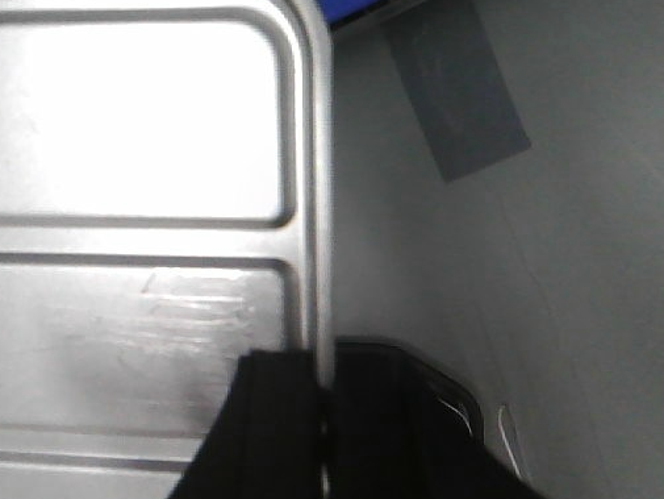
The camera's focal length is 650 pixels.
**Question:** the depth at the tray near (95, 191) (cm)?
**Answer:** 12.9 centimetres

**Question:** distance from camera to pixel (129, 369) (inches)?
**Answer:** 5.4 inches

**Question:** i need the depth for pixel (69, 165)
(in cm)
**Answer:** 12.8 centimetres

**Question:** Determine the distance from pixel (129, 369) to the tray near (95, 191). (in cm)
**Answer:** 3.8 centimetres

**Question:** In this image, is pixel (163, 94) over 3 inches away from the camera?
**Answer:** Yes

